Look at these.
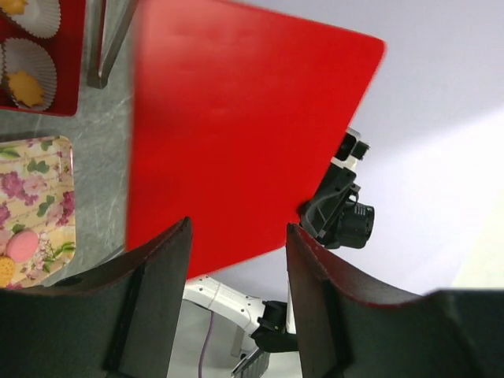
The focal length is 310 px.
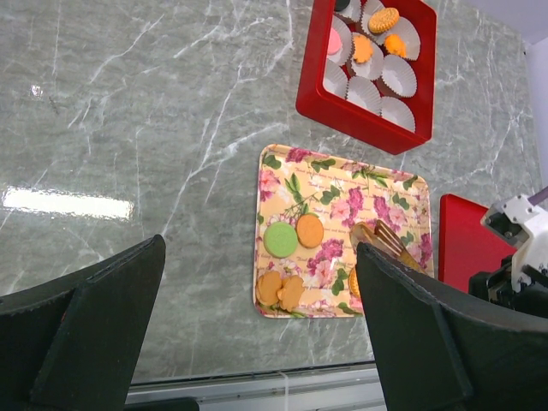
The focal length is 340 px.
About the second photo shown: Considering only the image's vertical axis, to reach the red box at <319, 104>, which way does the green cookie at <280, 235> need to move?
Up
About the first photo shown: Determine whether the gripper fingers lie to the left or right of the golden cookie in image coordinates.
Right
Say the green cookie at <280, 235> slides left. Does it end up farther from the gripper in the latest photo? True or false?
False
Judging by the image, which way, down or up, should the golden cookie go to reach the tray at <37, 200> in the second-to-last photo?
Down
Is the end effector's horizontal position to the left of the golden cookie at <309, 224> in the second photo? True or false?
True
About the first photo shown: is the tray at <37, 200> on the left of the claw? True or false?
True
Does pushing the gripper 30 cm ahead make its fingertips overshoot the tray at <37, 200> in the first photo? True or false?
True
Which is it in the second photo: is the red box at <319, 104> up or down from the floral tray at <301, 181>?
Up
